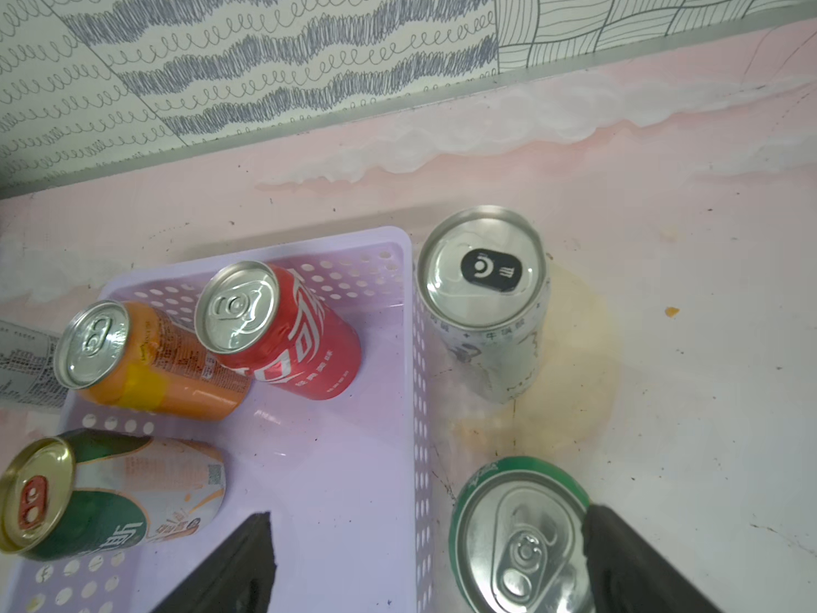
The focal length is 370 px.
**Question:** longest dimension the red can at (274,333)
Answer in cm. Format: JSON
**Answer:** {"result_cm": 11.7}

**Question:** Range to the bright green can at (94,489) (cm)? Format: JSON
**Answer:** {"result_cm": 20.4}

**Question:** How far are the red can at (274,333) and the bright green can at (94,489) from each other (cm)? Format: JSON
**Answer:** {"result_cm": 12.7}

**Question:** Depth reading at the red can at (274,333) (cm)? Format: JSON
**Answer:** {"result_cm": 20.8}

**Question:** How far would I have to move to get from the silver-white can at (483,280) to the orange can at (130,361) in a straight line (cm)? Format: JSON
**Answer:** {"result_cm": 22.0}

